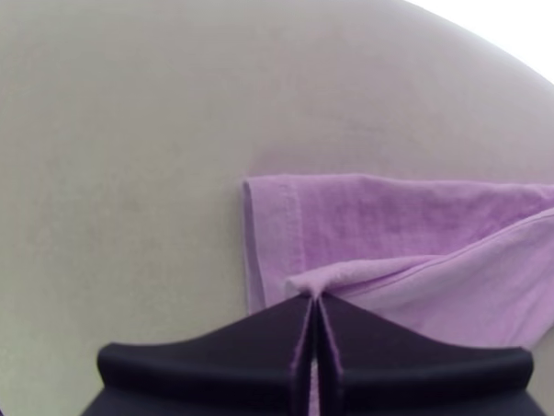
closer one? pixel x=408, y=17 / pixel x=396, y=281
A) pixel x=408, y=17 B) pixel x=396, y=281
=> B
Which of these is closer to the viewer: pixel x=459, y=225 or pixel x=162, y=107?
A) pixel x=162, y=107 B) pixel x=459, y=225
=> A
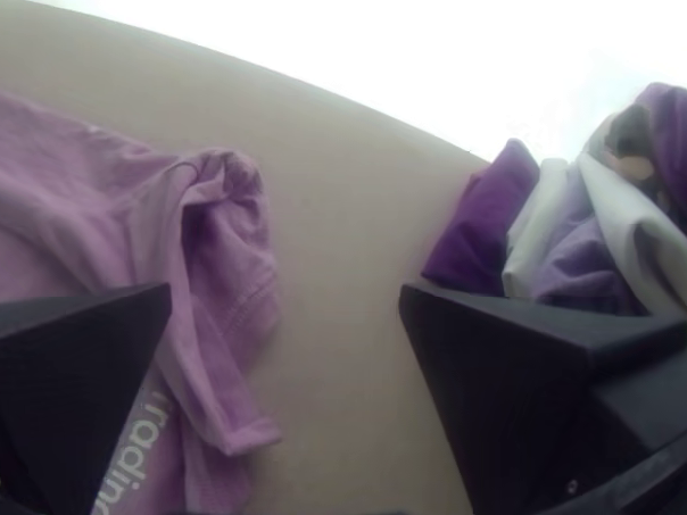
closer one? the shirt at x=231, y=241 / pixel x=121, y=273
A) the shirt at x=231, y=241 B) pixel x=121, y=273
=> B
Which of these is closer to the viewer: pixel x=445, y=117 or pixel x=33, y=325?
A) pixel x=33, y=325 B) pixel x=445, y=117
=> A
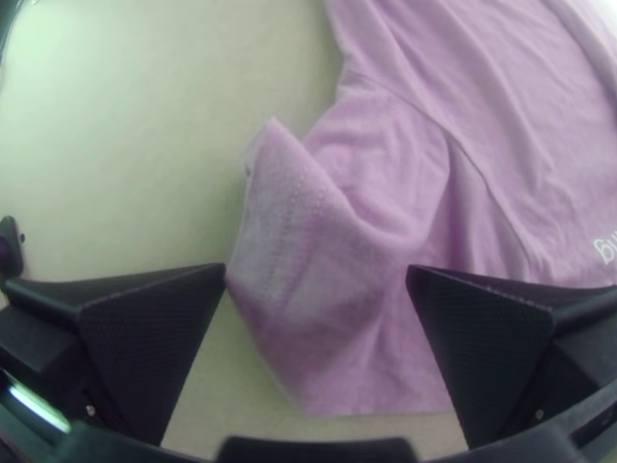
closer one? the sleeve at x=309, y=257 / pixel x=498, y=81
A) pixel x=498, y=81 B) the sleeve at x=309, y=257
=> B
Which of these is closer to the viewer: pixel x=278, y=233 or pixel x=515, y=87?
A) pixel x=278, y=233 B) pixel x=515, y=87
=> A
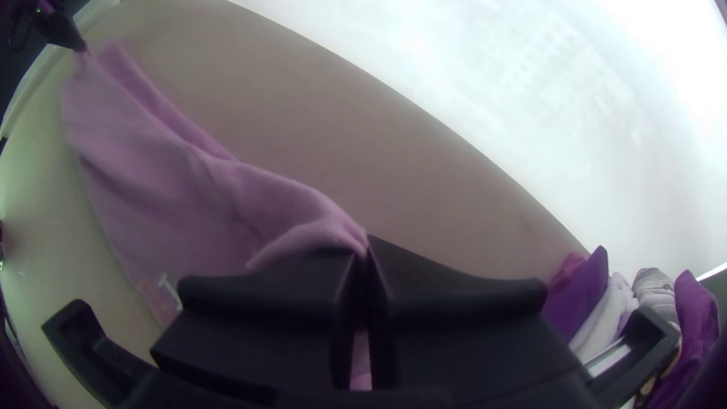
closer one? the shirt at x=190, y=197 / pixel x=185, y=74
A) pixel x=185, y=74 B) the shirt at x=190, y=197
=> B
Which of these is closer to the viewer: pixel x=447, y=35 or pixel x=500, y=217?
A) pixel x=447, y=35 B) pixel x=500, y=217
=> B
